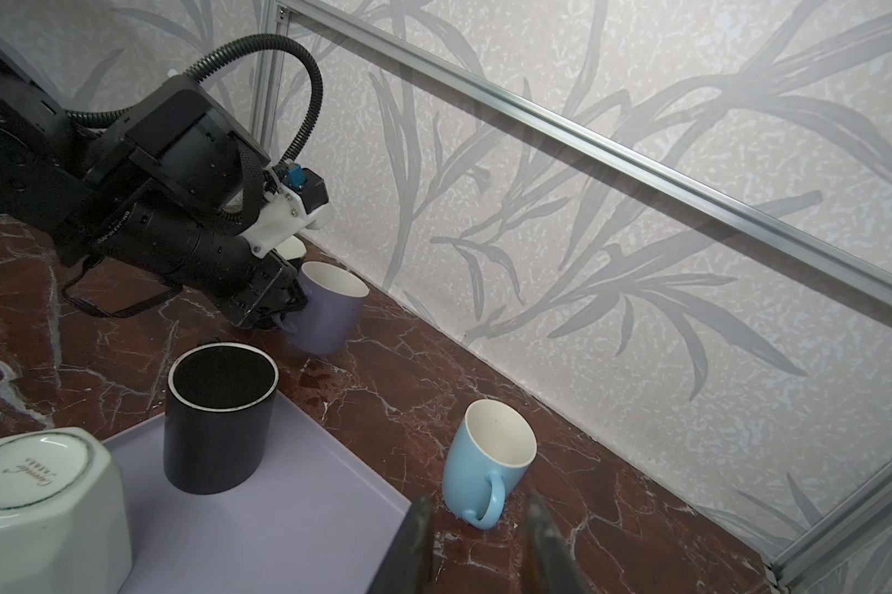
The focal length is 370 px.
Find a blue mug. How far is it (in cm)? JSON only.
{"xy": [486, 458], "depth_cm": 35.5}
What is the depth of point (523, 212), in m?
0.636
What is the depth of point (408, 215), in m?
0.726
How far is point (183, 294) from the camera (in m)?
0.514
